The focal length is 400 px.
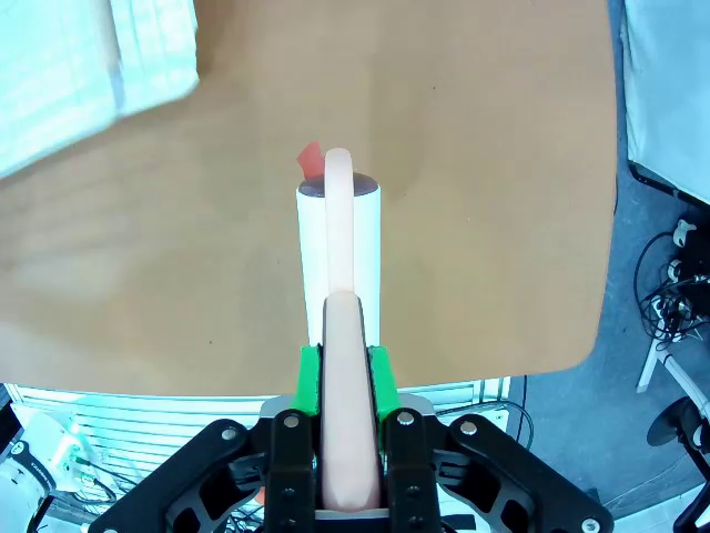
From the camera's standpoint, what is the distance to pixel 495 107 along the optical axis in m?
0.334

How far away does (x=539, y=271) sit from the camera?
0.396 metres

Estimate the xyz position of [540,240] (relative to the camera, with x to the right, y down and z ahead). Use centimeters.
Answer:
(19.0, -3.4, 38.4)

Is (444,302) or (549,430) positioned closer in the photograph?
(444,302)

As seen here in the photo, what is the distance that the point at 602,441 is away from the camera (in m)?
1.570

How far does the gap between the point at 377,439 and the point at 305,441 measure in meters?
0.023

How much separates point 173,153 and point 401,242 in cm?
24.4

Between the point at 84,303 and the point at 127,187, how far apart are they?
0.180 m

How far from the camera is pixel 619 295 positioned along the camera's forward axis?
1.265 meters

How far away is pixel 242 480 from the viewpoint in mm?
104

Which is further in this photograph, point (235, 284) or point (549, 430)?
point (549, 430)

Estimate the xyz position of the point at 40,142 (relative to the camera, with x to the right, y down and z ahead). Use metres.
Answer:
(-0.353, -0.147, 0.336)

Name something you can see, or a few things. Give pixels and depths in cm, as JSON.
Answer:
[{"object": "tabletop", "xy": [477, 167], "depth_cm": 35.8}, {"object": "handle", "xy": [342, 368], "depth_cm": 13.5}, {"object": "roll", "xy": [367, 262], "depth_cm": 19.5}]

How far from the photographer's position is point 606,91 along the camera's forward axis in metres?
0.319

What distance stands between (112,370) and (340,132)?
0.438m

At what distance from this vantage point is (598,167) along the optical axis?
0.350 meters

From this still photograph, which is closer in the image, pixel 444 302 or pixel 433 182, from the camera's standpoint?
pixel 433 182

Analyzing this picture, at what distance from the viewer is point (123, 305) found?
1.435 feet
